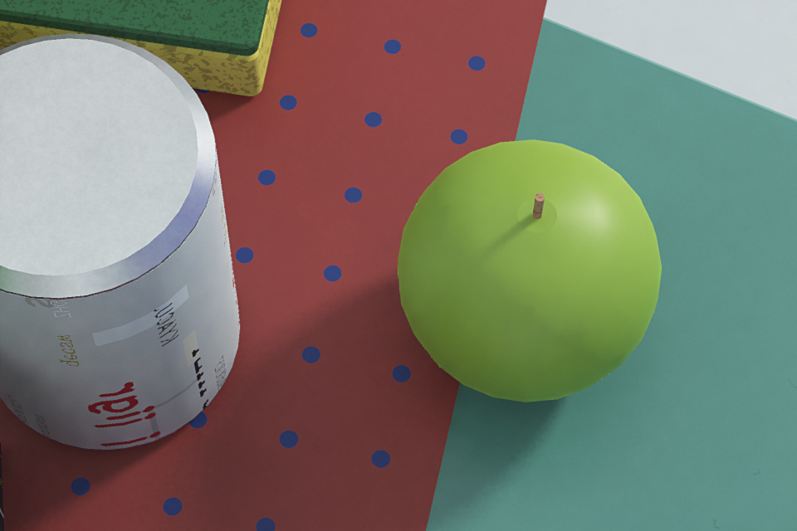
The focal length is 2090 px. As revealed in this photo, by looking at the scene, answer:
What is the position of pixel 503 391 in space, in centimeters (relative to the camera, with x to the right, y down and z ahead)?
(2.9, 3.4, 56.9)

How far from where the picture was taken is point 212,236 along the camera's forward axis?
525 millimetres

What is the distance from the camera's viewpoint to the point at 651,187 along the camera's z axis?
633mm

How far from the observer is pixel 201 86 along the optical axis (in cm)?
64.2

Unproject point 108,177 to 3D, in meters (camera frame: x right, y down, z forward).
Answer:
(-0.070, -0.021, 0.507)

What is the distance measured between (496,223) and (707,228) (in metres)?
0.100

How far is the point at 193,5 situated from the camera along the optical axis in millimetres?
623

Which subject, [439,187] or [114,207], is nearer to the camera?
[114,207]

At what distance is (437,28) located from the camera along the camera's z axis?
0.656 metres

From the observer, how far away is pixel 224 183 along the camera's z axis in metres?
0.631

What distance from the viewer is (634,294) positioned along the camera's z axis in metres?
0.559

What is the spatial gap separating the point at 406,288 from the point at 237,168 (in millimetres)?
88

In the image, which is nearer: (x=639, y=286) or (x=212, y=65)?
(x=639, y=286)

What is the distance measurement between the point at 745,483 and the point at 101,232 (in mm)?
205

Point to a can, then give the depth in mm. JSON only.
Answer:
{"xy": [109, 245], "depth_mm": 499}

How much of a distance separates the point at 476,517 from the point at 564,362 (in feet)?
0.192

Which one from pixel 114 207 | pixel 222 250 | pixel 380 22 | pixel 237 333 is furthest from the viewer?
pixel 380 22

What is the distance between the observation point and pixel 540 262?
1.797 feet
